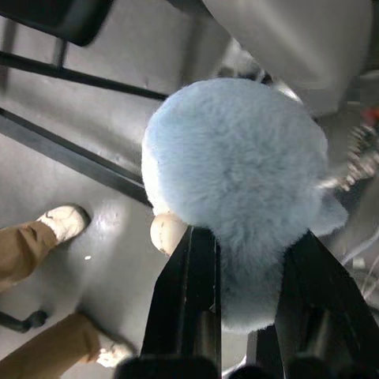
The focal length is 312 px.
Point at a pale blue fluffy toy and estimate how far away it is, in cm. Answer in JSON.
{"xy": [235, 169], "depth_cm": 7.6}
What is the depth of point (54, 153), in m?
0.842
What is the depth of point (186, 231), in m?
0.080
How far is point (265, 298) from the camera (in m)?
0.078
